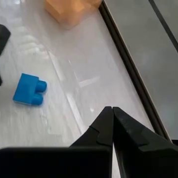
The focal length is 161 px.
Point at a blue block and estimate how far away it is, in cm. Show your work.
Location: (29, 91)
Opposite edges: (26, 104), (35, 76)
Size in the image = √((35 - 26)² + (104 - 76)²) = 29 px
Actual size ≈ 6.6 cm
Depth = focal length · actual size / size in the image = 161 · 6.6 / 29 = 36.6 cm
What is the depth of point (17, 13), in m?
0.436
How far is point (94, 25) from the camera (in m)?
0.490
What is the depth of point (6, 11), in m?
0.430
